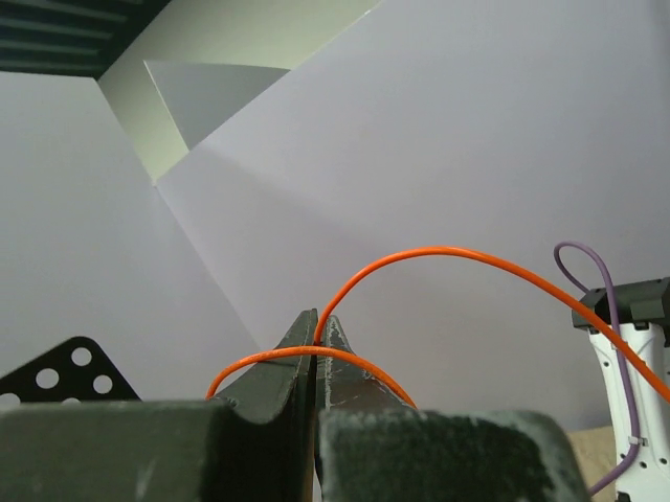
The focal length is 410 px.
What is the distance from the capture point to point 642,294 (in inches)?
17.80

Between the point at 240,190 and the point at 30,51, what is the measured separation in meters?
3.41

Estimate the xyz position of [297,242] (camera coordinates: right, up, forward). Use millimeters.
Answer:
(-100, 28, 931)

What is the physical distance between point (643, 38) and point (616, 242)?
32.5cm

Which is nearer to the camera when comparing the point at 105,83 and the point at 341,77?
the point at 341,77

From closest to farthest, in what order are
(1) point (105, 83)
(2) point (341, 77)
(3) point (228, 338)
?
(2) point (341, 77) < (3) point (228, 338) < (1) point (105, 83)

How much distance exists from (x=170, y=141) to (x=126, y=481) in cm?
350.8

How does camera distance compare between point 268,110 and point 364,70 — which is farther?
point 268,110

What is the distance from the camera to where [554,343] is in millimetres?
820

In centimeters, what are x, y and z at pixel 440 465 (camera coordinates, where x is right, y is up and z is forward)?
(0.7, -1.6, 3.0)

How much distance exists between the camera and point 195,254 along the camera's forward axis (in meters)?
1.02

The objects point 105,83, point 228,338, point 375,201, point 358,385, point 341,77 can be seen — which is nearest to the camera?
point 358,385

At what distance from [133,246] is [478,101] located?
2.456 feet

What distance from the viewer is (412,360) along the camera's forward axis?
946 millimetres

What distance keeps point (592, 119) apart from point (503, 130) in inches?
5.43

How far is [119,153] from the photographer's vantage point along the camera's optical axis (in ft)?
3.04

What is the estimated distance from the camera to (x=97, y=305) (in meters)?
0.76

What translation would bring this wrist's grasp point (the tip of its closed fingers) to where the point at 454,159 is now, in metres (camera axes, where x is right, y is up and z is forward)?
(0.219, 0.201, 0.611)

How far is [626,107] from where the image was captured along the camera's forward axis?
64.6 cm

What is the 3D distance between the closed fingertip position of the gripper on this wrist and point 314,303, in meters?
0.84

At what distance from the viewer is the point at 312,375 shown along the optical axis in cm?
9.5

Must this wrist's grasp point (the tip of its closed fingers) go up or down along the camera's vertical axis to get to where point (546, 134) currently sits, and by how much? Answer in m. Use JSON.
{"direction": "up", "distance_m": 0.230}

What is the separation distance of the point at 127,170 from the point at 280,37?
82.78 inches

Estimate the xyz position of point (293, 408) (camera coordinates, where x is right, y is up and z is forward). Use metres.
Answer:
(-0.009, -0.027, 0.073)

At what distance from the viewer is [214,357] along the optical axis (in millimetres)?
946

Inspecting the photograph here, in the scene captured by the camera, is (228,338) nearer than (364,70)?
No

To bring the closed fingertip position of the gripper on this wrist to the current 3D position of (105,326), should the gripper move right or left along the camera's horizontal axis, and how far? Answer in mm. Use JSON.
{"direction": "left", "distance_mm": 432}
